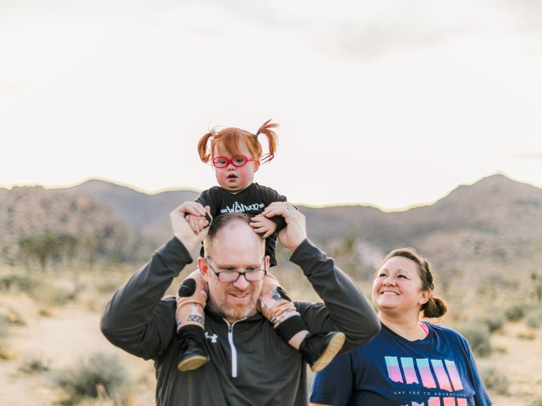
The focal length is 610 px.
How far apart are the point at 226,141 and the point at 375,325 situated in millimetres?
1794

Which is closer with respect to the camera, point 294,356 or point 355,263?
point 294,356

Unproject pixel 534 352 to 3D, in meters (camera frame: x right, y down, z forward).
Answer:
(7.51, 4.28, 17.43)

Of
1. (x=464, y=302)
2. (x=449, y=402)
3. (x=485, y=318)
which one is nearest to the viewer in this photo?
(x=449, y=402)

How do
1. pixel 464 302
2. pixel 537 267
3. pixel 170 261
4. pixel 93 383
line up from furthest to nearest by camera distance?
pixel 537 267
pixel 464 302
pixel 93 383
pixel 170 261

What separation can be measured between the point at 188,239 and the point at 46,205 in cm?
6625

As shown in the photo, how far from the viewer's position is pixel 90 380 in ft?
38.8

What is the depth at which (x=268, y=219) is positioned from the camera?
12.2 feet

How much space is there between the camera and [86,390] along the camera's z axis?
11.7 metres

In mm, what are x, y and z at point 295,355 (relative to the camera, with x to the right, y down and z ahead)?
(151, 940, 3749)

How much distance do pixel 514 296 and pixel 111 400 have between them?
101 ft

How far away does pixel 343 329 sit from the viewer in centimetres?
364

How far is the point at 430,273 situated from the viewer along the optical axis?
5.04 meters

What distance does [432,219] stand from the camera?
7462 centimetres

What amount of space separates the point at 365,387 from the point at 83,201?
74299 millimetres

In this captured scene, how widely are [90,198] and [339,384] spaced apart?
77102 mm

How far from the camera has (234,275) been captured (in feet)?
11.8

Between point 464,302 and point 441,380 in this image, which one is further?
point 464,302

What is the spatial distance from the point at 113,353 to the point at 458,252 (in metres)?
53.7

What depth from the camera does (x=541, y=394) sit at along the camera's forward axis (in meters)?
13.0

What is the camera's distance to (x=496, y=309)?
25.8 metres

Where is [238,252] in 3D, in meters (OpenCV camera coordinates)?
(-0.19, 0.29, 3.60)

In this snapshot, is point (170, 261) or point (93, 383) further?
point (93, 383)
